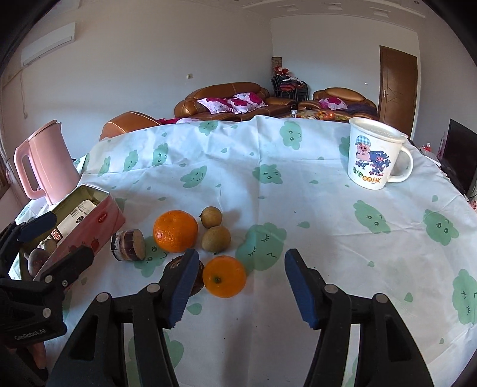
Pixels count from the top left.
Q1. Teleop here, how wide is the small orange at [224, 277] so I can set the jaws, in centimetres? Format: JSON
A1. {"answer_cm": 3.3}

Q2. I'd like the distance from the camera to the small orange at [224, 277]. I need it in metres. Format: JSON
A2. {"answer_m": 0.121}

